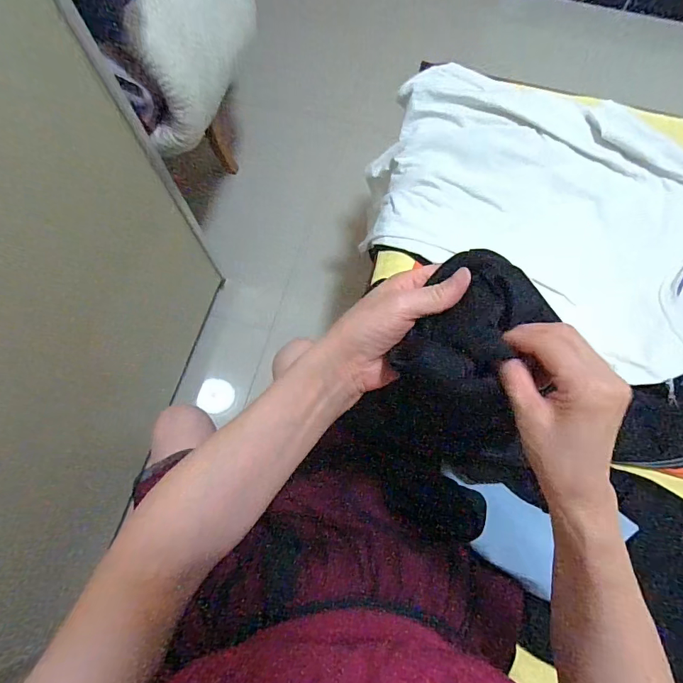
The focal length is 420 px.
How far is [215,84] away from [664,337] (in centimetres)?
92.4

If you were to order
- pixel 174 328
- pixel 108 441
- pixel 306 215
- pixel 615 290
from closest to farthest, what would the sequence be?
pixel 615 290
pixel 108 441
pixel 174 328
pixel 306 215

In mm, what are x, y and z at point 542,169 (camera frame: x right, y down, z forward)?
(357, -303, 728)

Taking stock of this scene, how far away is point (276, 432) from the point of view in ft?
0.965

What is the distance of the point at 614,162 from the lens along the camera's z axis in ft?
2.482

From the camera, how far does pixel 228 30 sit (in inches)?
35.30

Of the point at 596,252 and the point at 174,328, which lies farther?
the point at 174,328

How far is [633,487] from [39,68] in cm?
100.8

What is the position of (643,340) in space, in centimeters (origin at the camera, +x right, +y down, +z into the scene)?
(46.8, 0.0, 62.0)

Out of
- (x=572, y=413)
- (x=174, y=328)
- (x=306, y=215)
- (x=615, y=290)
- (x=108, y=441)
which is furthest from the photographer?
(x=306, y=215)

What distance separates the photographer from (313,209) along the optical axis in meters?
1.472

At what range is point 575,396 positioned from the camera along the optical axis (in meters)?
0.239

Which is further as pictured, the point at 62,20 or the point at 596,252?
the point at 596,252

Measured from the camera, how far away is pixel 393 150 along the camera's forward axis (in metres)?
0.795

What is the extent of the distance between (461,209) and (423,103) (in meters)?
0.225

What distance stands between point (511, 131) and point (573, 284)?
1.001 ft

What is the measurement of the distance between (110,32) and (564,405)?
773 mm

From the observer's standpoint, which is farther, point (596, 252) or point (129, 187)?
point (129, 187)

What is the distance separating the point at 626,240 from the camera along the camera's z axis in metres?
0.702

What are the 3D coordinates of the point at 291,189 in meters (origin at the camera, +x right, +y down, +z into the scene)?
(-0.162, -0.505, 1.428)

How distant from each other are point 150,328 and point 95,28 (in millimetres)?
533

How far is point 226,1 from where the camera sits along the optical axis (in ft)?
2.905

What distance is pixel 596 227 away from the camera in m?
0.699
